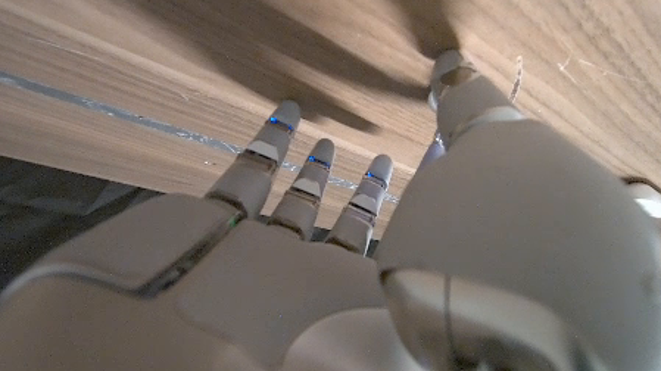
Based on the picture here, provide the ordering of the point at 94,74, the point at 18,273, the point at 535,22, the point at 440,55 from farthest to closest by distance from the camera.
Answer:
the point at 18,273 → the point at 94,74 → the point at 440,55 → the point at 535,22

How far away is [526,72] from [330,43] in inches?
3.39

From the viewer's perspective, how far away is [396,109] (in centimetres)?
18.0

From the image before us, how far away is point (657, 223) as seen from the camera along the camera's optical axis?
1.011 feet

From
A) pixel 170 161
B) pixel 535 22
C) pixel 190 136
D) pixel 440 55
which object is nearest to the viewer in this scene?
pixel 535 22

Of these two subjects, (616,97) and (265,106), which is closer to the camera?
(616,97)

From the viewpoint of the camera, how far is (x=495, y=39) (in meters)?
0.119

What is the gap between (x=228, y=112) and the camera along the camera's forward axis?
21.4cm

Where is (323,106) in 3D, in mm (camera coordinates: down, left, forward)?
(-42, 3, 189)

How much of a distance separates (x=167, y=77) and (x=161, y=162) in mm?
178

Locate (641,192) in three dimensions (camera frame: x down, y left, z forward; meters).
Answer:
(0.004, -0.228, 0.220)

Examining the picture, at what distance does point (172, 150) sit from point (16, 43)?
0.132m

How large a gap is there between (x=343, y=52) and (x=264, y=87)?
56mm

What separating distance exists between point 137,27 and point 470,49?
14.2cm

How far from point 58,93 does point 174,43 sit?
0.122m

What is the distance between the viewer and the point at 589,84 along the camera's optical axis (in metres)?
0.134

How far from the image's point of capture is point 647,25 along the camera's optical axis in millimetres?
102

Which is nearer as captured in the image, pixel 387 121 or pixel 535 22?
pixel 535 22

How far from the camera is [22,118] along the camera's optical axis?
27.6cm

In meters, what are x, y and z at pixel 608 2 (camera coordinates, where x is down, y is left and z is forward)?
(-0.055, -0.091, 0.097)

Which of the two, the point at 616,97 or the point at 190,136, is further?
the point at 190,136

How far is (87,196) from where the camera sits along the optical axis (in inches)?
17.60

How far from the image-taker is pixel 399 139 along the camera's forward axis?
21.5cm
